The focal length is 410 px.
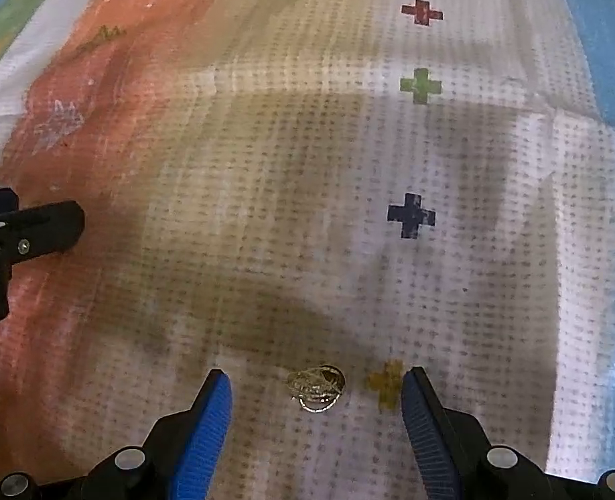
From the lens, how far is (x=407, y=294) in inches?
5.07

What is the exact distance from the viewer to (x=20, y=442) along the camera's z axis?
13.2 centimetres

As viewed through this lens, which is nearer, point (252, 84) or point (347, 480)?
point (347, 480)

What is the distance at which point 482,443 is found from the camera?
0.079m

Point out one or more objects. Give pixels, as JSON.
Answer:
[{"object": "small ornate gold ring", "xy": [315, 385]}]

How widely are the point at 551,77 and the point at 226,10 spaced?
16.9 centimetres

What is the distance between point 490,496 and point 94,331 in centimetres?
14.6

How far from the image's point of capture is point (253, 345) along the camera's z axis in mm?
133

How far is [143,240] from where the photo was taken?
0.155 m

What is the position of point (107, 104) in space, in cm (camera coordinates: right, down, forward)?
(-10.4, -7.7, 18.8)

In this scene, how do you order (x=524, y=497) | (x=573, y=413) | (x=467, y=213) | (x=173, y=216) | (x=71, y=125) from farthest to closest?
1. (x=71, y=125)
2. (x=173, y=216)
3. (x=467, y=213)
4. (x=573, y=413)
5. (x=524, y=497)

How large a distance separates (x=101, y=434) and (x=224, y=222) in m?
0.094

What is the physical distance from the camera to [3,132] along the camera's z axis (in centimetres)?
19.9

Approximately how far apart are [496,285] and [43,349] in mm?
178

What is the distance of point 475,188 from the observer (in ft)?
0.448

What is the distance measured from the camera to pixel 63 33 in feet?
0.737

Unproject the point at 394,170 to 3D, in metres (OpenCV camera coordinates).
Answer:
(0.031, -0.029, 0.144)

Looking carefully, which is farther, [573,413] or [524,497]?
[573,413]
